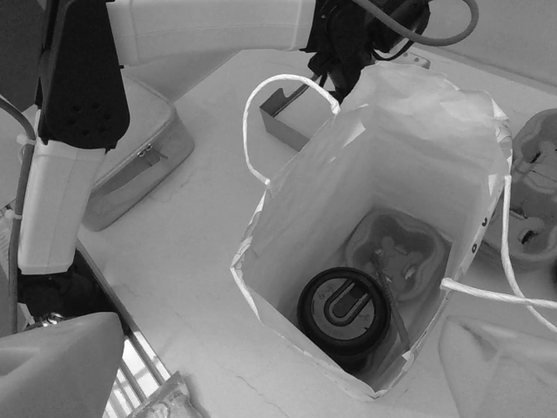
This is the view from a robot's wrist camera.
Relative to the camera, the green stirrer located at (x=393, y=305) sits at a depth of 33.4 cm.
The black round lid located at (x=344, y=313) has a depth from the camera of 31.9 cm.
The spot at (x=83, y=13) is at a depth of 23.3 cm.
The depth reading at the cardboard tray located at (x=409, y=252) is 45.2 cm.
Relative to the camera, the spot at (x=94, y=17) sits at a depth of 23.7 cm.
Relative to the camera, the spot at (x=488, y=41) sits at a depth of 60.1 cm.
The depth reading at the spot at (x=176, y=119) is 59.0 cm.
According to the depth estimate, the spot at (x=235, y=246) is 52.5 cm from the camera.
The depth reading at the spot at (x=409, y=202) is 41.0 cm.
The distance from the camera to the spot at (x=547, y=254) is 35.0 cm.
